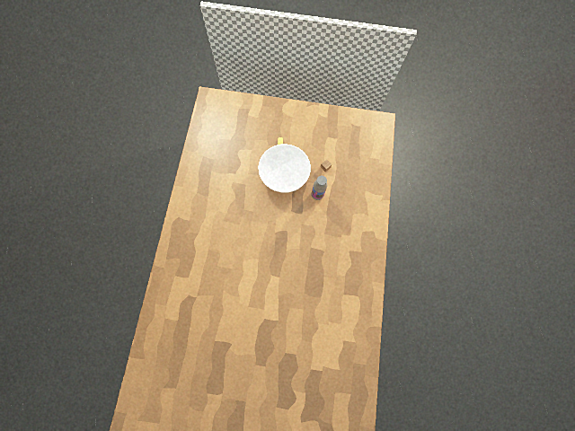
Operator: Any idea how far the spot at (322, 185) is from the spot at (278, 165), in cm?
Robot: approximately 20.8 centimetres
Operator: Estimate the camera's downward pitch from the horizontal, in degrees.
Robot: approximately 73 degrees
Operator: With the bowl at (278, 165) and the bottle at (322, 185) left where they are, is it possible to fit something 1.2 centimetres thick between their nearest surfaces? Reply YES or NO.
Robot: YES
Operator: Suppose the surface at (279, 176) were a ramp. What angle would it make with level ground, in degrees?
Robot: approximately 1 degree
